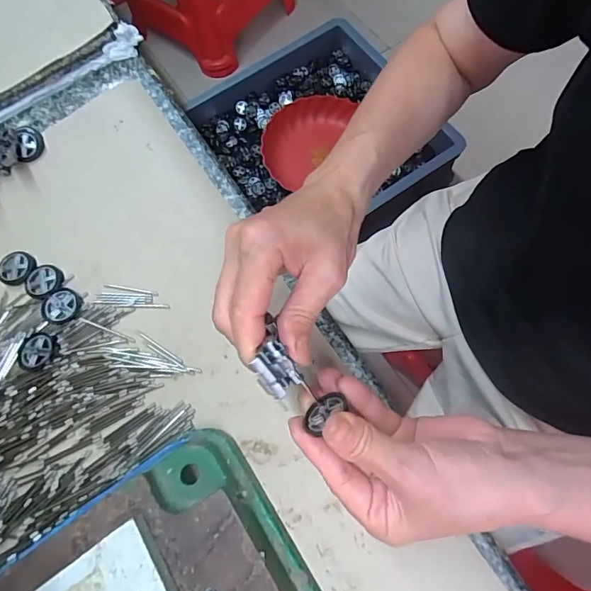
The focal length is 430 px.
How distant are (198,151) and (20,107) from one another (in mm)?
181

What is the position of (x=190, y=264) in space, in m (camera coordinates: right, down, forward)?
(-0.082, -0.026, 0.349)

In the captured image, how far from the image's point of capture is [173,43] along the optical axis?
126.5 centimetres

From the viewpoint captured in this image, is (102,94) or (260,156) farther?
(260,156)

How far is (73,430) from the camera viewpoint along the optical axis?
0.326 meters

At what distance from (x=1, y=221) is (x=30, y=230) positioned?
32 millimetres

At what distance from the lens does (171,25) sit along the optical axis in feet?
3.812

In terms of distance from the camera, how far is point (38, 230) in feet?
1.227

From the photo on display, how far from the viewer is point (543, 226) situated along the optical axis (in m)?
0.368

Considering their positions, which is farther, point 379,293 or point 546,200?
point 379,293

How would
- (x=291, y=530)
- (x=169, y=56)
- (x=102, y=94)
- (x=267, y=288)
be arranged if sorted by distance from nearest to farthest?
(x=267, y=288) < (x=291, y=530) < (x=102, y=94) < (x=169, y=56)

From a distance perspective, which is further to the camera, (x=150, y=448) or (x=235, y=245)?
(x=150, y=448)

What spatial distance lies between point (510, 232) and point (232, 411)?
11.50 inches

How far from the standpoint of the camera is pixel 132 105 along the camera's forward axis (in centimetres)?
39.5

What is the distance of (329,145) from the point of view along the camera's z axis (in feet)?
2.899

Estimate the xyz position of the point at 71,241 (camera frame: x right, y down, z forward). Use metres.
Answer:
(-0.180, -0.045, 0.367)

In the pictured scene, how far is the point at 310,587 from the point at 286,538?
29mm

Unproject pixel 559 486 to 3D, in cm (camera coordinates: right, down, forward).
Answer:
(13.7, 9.8, 22.1)

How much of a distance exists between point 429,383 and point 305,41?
71.5cm

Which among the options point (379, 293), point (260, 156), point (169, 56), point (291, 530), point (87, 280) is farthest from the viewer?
point (169, 56)

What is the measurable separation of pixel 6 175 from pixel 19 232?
6.2 cm

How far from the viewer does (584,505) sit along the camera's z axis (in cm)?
22.3

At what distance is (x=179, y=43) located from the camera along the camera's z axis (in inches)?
49.47
